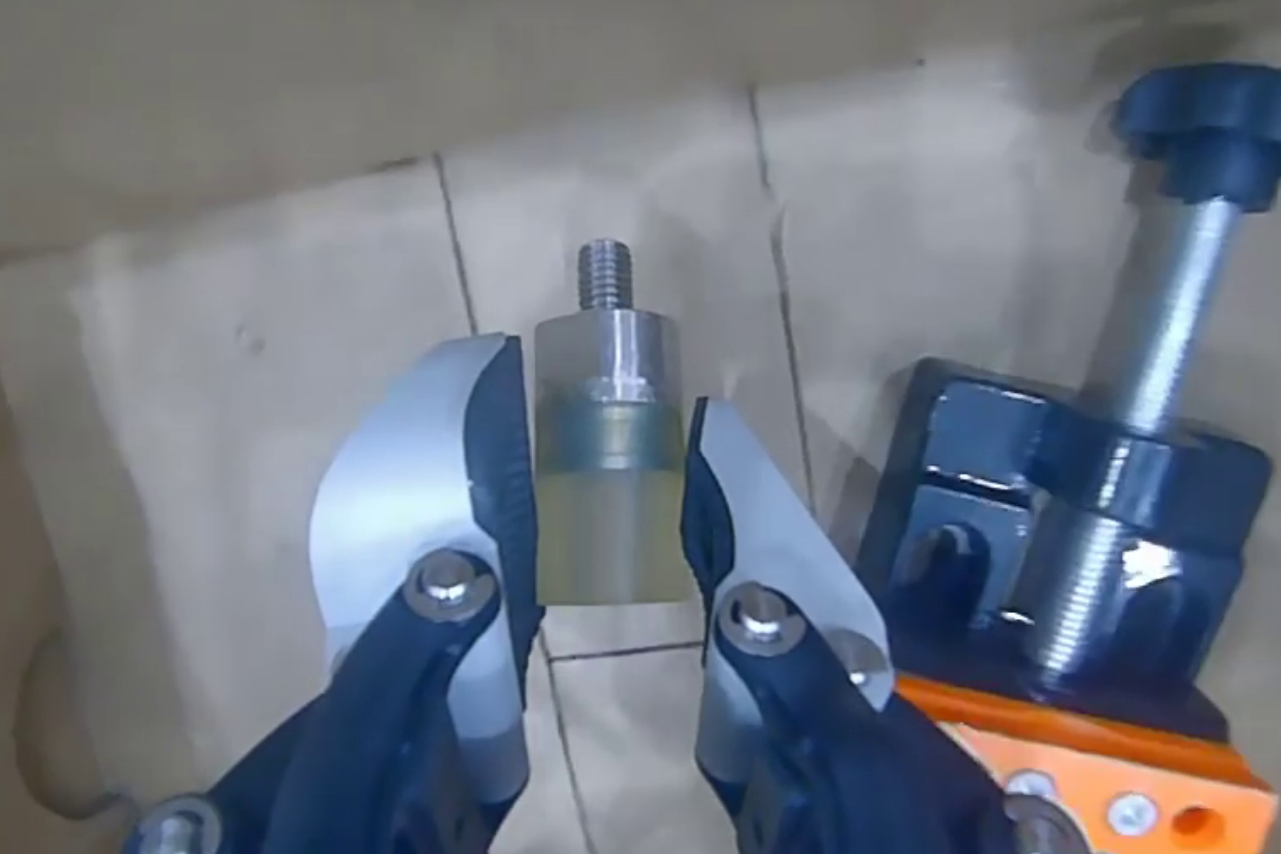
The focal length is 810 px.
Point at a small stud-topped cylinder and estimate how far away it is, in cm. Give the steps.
Location: (608, 453)
Edges: (604, 240), (615, 603)
Size in the image = √((615 - 604)² + (603 - 240)²) = 363 px
Physical size ≈ 5.6 cm
Depth = focal length × physical size / size in the image = 810 × 5.6 / 363 = 12.5 cm
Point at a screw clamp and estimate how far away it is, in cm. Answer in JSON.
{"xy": [1072, 551], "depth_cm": 13.1}
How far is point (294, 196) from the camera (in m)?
0.16
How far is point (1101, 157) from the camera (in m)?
0.14
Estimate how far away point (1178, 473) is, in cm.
12.3
